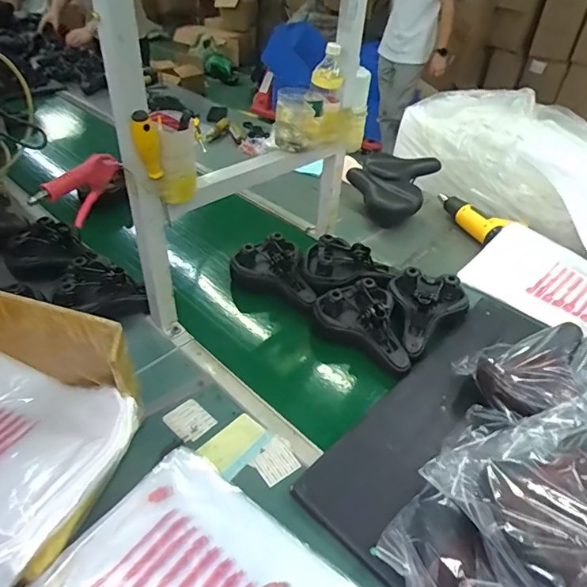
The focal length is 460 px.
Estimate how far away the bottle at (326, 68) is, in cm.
96.3
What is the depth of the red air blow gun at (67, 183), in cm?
73.7
